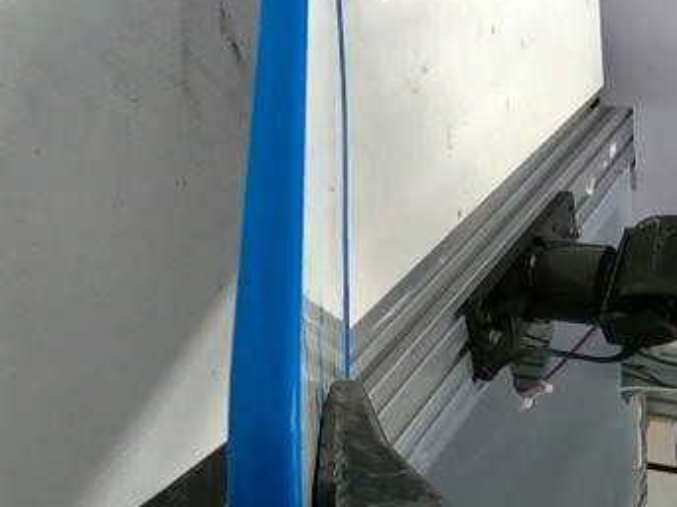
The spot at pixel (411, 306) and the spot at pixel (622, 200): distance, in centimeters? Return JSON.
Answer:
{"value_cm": 43.7}
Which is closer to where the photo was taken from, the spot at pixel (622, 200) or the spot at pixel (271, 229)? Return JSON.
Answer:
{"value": "spot at pixel (271, 229)"}
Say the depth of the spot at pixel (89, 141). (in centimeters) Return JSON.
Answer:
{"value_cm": 27.5}
